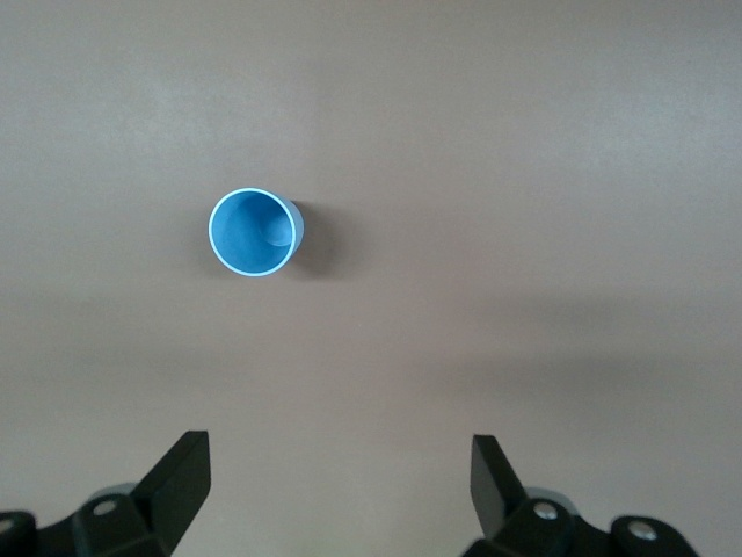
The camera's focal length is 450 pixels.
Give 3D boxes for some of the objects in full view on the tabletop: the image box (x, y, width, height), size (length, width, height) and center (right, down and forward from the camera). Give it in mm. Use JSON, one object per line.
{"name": "blue plastic cup", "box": [209, 188, 95, 88], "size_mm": [84, 76, 102], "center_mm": [-106, -48, 454]}

